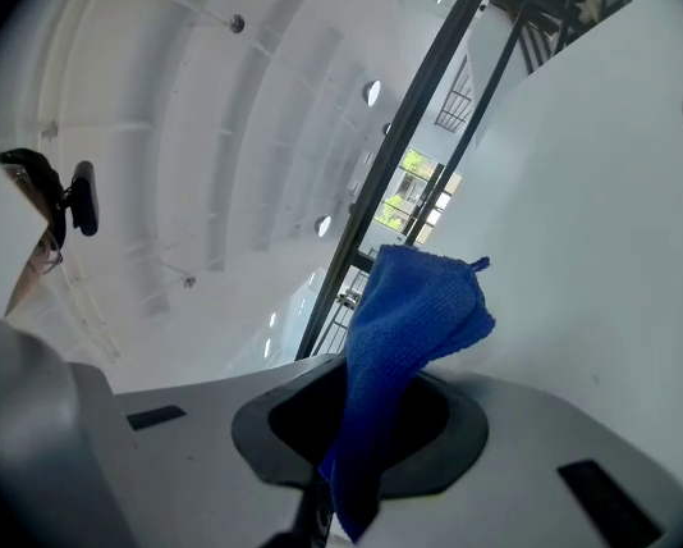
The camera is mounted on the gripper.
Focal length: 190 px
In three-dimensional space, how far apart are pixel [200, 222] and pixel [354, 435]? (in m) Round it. I'd say 3.77m.
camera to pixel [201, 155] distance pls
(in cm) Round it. Approximately 227cm.
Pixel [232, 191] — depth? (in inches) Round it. Roughly 123in from the viewpoint.
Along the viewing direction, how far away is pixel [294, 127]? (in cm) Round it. The camera is 334cm from pixel [294, 127].
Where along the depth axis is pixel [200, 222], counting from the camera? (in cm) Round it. Looks like 285cm.
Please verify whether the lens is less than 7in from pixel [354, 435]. yes
